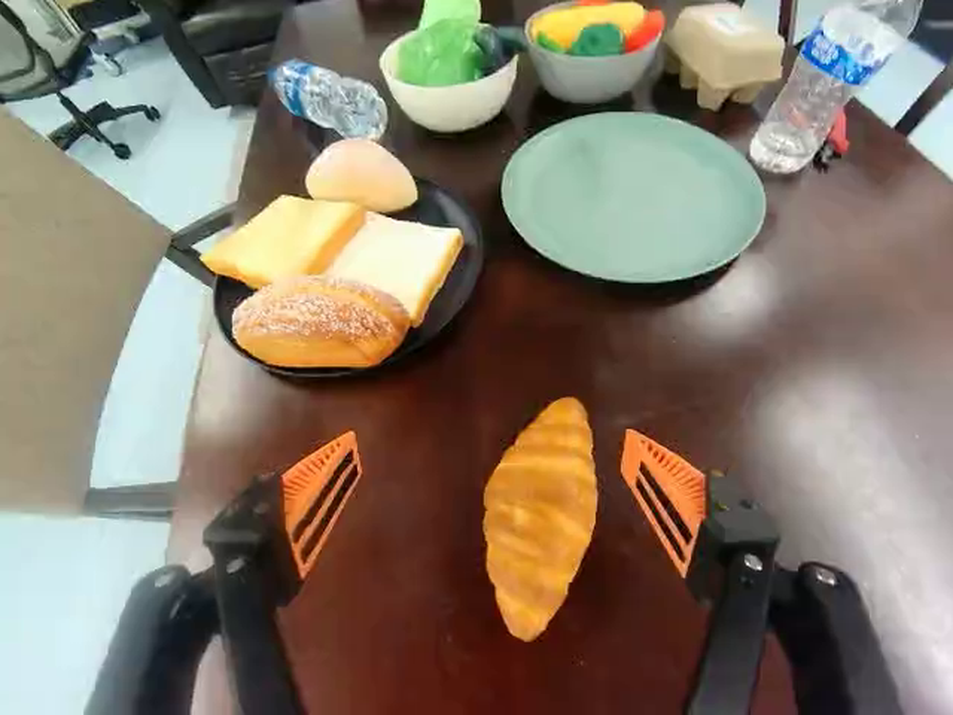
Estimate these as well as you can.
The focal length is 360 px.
Q: Could a parallel gripper set to 2 inches close around the golden croissant near (539, 514)? (Y/N)
A: N
Q: Work out which of the golden croissant near (539, 514) and the white bowl near (451, 105) is closer to the camera.
A: the golden croissant
Q: How far is the carton near (725, 48) from me, looking through this camera in inches?
A: approximately 15.5 inches
